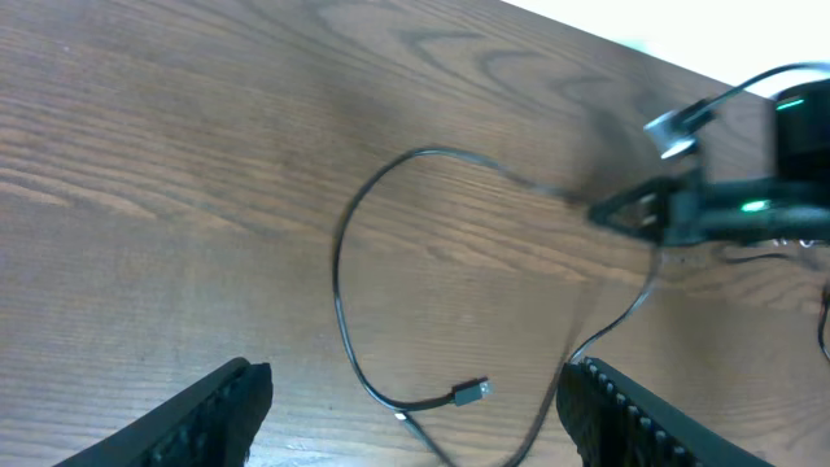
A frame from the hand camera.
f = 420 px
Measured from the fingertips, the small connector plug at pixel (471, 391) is 33.3 centimetres away.
